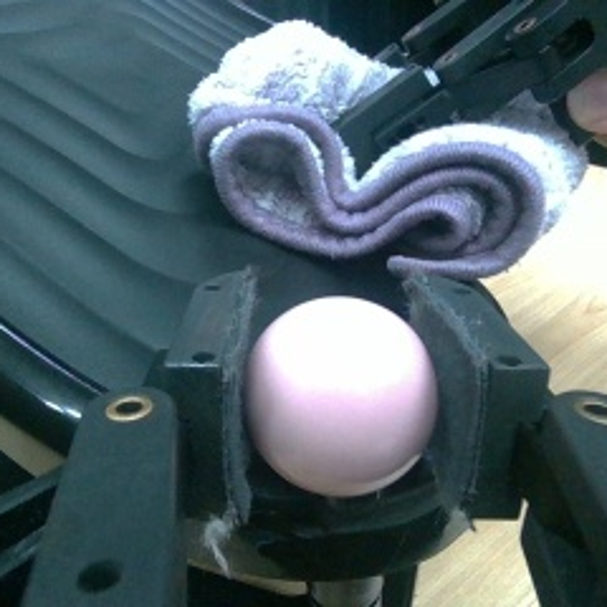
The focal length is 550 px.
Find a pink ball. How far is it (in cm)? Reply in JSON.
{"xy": [342, 380], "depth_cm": 8.4}
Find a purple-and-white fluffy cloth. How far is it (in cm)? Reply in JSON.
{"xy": [453, 203], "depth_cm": 15.3}
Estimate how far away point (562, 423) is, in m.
0.069
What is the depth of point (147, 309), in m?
0.126
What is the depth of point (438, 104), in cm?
16.2
